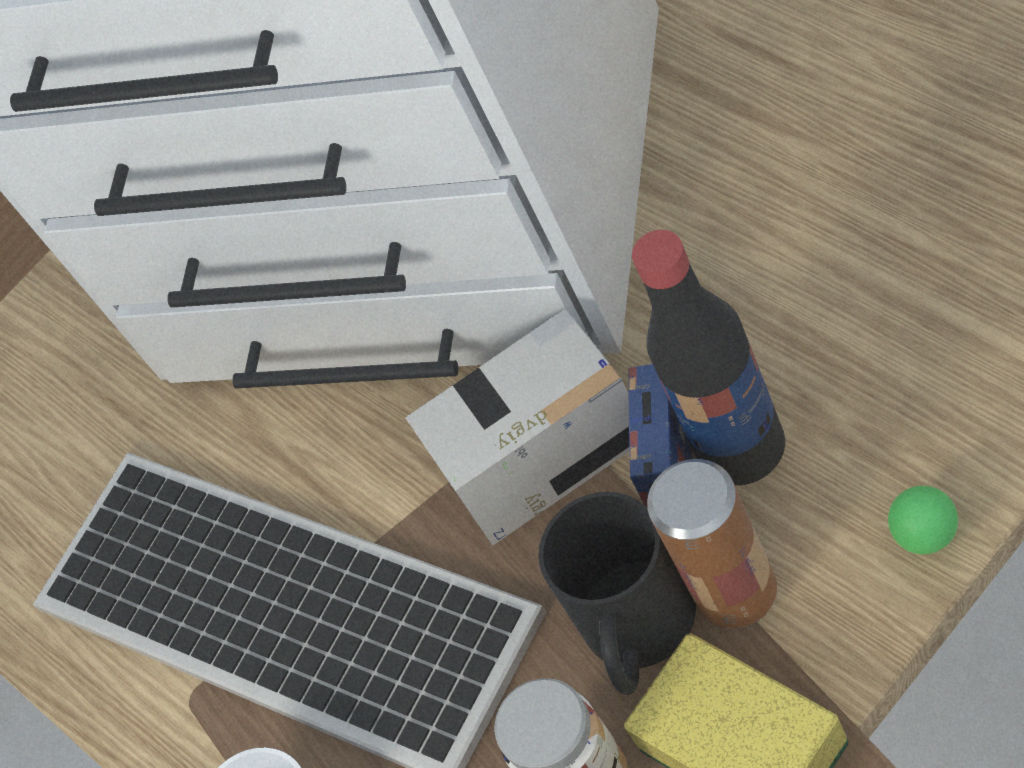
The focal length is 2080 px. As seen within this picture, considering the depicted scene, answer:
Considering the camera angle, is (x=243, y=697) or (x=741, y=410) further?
(x=243, y=697)

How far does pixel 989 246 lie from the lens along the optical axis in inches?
55.38

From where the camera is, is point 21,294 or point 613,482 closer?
point 613,482

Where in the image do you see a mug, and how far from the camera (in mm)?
[605, 566], 1352 mm

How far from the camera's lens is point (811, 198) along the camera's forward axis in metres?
1.472

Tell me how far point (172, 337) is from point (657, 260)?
1.439 feet

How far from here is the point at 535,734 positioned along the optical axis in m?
1.212

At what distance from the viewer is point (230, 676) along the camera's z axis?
139.4 centimetres

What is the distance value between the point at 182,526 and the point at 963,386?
1.793 feet

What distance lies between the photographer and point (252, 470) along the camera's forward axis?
149.6 centimetres

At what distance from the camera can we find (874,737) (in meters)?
2.134

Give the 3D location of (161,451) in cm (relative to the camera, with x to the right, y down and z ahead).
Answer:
(-25.8, 5.0, 153.1)

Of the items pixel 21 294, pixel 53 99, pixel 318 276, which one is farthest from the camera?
pixel 21 294

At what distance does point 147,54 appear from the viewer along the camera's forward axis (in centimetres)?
120.6

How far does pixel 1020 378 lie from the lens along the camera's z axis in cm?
134.8

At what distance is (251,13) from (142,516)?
0.456 m

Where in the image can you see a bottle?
[707, 365]

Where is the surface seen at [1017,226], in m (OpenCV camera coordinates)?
(0.342, -0.107, 1.408)

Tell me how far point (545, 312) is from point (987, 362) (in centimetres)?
29.3
